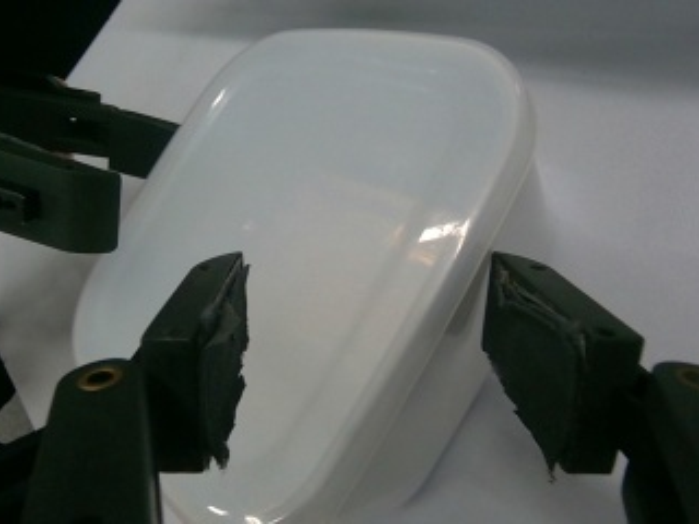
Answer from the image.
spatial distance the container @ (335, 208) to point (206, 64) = 236 millimeters
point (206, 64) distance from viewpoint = 297 millimeters
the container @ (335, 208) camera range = 109 millimeters
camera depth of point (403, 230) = 98 millimeters
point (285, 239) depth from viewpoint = 114 millimeters
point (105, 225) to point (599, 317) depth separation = 49 millimeters
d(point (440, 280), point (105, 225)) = 88 millimeters
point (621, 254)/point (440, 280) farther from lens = point (621, 254)
